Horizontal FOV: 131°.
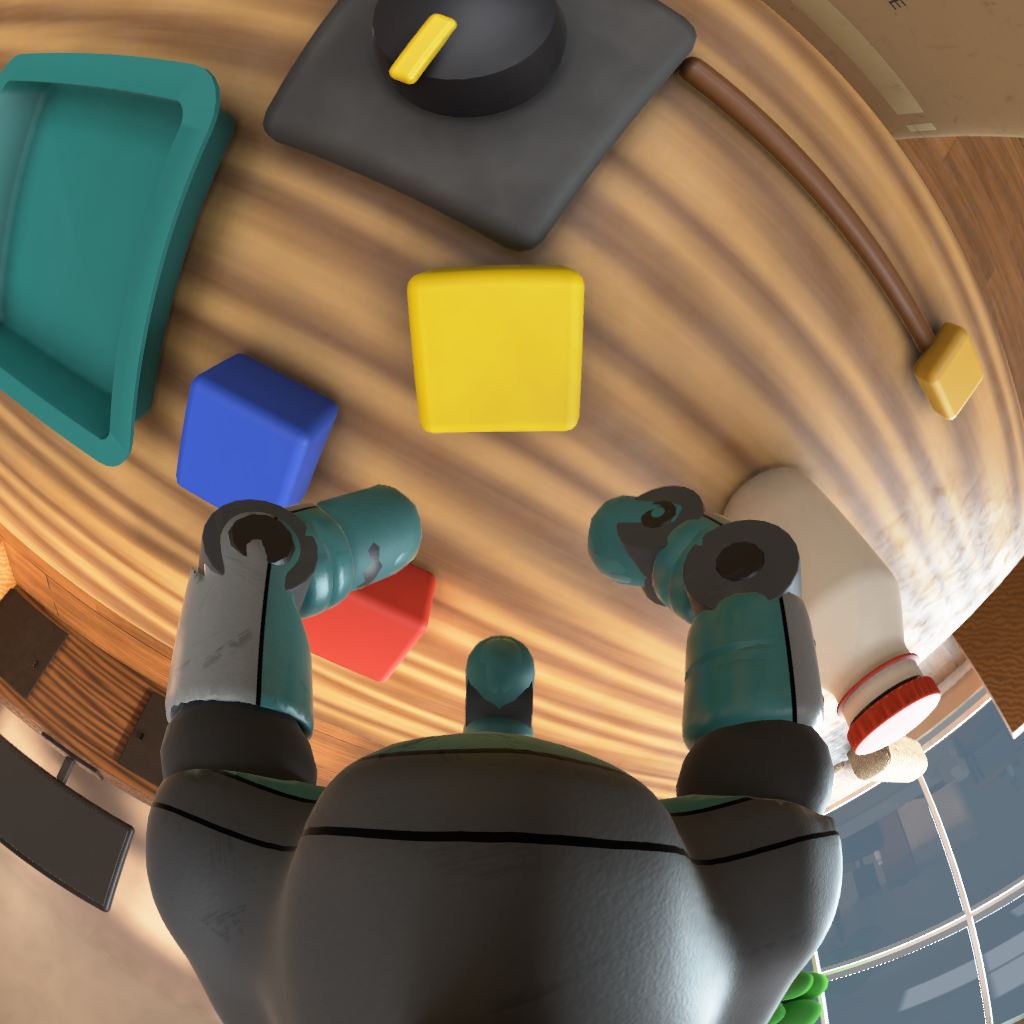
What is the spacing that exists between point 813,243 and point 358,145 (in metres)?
0.28

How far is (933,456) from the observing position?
287mm

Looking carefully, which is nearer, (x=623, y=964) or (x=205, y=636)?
(x=623, y=964)

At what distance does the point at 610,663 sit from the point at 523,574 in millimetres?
152

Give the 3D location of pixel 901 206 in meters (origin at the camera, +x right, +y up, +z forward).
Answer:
(0.276, 0.216, 0.177)

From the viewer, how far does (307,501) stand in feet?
1.06

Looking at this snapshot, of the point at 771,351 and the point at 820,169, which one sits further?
the point at 771,351

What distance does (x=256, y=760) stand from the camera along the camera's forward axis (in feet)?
0.15

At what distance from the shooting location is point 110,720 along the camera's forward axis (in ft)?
5.37

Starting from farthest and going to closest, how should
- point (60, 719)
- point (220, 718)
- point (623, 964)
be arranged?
point (60, 719) > point (220, 718) > point (623, 964)

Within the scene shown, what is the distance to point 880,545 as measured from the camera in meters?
0.34

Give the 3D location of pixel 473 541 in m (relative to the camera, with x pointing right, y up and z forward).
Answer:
(-0.029, -0.023, 0.342)

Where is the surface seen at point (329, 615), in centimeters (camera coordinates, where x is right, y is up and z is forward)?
(-13.3, -7.6, 30.4)

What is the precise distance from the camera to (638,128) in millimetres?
180

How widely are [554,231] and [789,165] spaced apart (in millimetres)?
154

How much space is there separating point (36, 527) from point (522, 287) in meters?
0.65

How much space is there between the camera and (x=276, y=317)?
243 mm

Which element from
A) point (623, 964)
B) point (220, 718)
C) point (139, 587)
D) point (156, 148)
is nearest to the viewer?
point (623, 964)

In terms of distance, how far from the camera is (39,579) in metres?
1.57

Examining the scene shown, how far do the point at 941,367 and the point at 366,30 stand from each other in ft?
1.37

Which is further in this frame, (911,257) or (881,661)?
(911,257)

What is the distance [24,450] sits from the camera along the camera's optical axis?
11.25 inches

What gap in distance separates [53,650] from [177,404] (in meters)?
2.98
